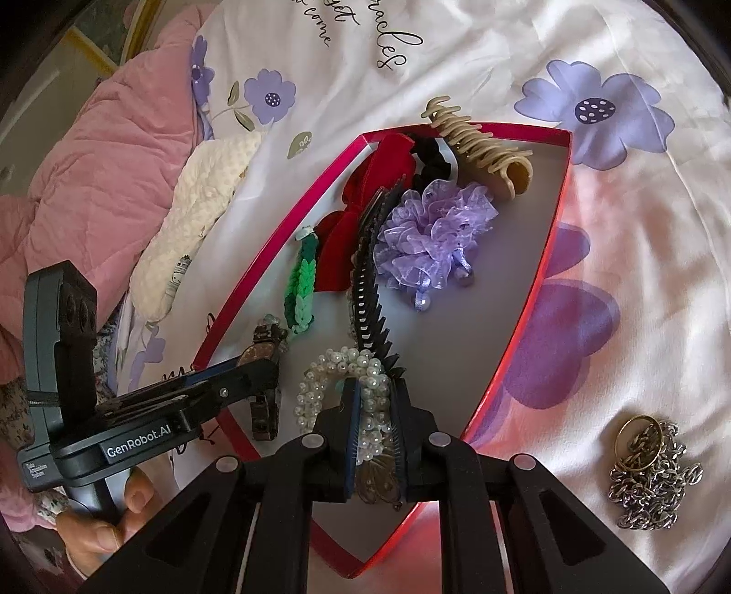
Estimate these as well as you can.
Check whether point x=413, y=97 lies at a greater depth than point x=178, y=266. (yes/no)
no
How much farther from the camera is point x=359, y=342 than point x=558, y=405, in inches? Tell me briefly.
Depth-wise, point x=359, y=342 exceeds point x=558, y=405 by 2 in.
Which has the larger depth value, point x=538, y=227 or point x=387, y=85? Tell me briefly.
Of point x=538, y=227 and point x=387, y=85, the camera is farther from point x=387, y=85.
